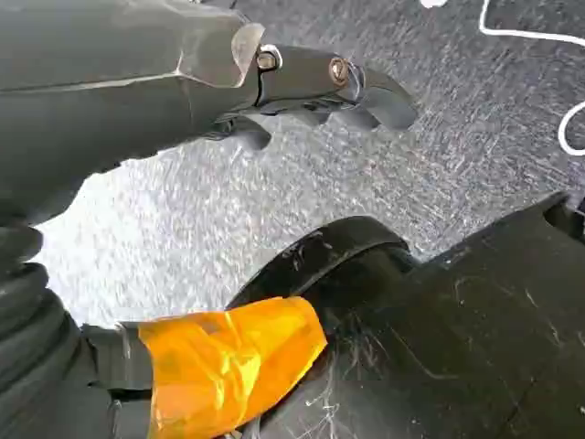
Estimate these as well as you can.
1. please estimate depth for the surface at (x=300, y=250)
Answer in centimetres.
13.1 centimetres.
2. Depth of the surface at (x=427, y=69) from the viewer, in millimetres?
632 millimetres.
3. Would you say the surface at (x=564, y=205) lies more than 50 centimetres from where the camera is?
No.
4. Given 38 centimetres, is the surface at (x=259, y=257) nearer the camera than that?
No.
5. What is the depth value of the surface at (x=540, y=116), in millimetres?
520 millimetres.
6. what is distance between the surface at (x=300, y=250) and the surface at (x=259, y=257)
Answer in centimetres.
69.0 centimetres.
